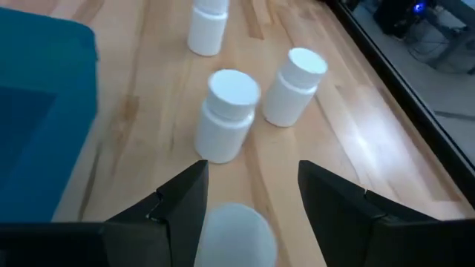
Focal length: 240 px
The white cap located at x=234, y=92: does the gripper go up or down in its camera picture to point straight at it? up
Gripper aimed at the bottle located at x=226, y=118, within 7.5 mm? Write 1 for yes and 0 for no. 0
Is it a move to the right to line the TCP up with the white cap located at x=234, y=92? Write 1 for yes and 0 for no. 0
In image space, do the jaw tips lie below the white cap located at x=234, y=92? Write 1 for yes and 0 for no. 1
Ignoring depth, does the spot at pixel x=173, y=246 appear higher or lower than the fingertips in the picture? lower
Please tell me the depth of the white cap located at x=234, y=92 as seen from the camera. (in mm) 161 mm
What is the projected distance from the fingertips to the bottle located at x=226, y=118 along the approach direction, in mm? 61 mm
